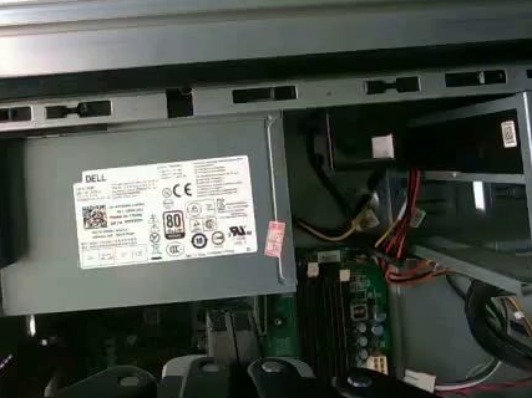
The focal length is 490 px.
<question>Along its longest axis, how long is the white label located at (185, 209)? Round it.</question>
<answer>8 centimeters</answer>
